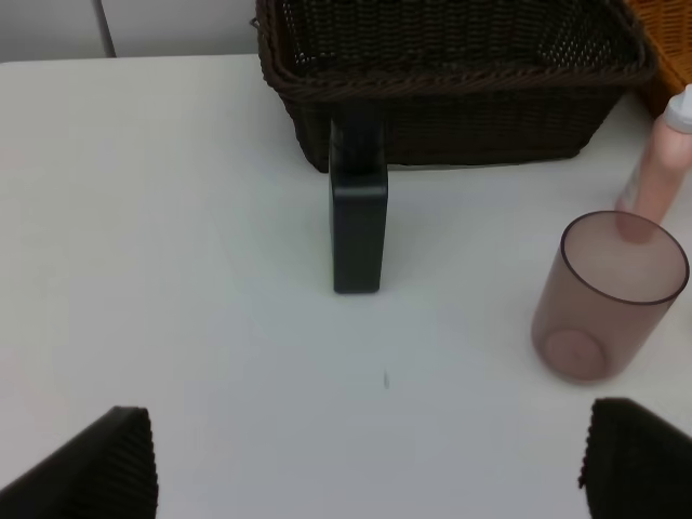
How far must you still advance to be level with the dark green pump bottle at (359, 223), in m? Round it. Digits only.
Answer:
0.28
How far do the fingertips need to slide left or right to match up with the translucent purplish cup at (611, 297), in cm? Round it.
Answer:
right by 14
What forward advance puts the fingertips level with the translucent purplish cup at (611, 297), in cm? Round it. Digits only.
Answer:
21
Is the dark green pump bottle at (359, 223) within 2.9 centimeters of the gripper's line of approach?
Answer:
nope
